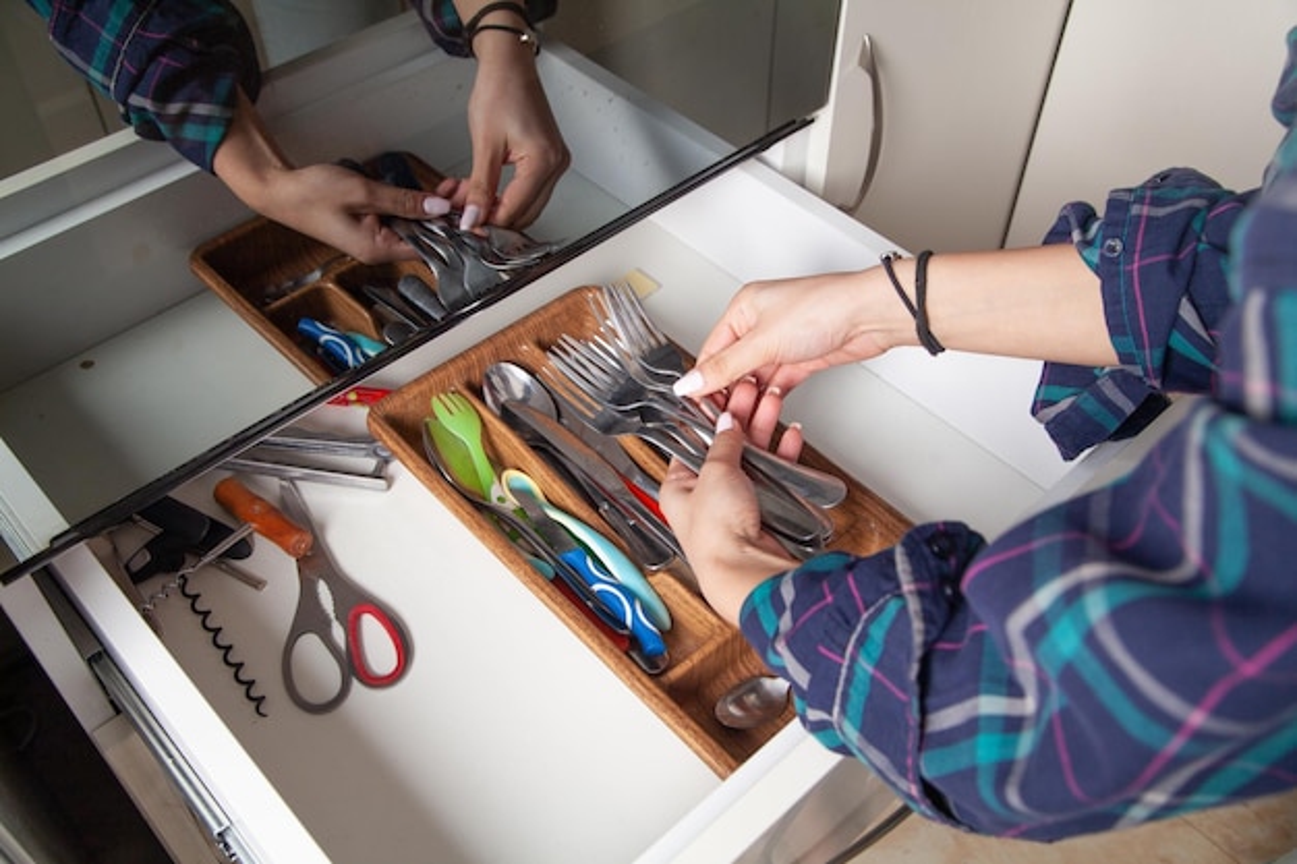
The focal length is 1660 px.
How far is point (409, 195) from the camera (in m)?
0.871
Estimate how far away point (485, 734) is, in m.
0.865
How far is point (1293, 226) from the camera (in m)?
0.545
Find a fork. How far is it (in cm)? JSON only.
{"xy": [664, 400], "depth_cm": 95.9}
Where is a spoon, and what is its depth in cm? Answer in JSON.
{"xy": [606, 500], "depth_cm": 92.5}
